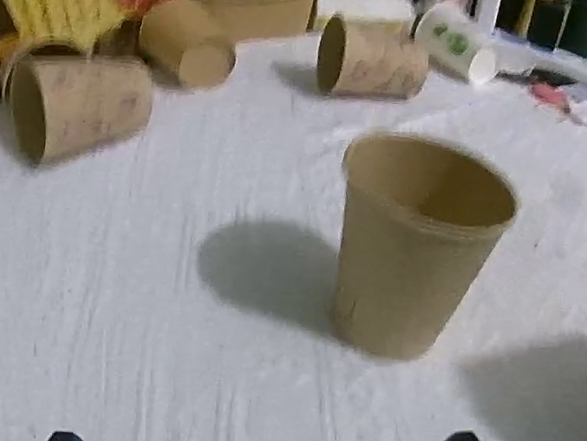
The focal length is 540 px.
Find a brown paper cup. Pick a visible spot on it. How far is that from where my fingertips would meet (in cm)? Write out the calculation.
Where the fingertips would meet: at (259, 433), depth: about 13.1 cm
Brown paper cup: at (428, 195), depth: about 23.8 cm
Ahead = object depth - fingertip depth = 23.8 - 13.1 = 10.7 cm
Right of the fingertips: about 7.9 cm
Down from the fingertips: about -8.1 cm
Distance = sqrt(ahead^2 + right^2 + down^2) = sqrt(10.7^2 + 7.9^2 + (-8.1)^2) = 15.6 cm
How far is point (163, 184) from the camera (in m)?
0.327
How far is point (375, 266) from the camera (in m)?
0.202
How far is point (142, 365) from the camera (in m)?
0.225
